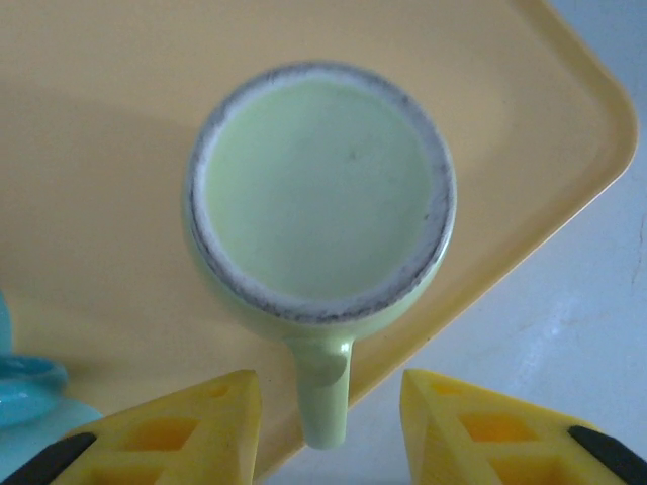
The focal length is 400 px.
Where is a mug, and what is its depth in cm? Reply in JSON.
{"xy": [319, 201], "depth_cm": 8.8}
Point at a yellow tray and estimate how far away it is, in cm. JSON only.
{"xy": [113, 83], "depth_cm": 18.8}
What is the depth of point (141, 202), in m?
0.183
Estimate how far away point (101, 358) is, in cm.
17.4
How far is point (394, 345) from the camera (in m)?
0.182
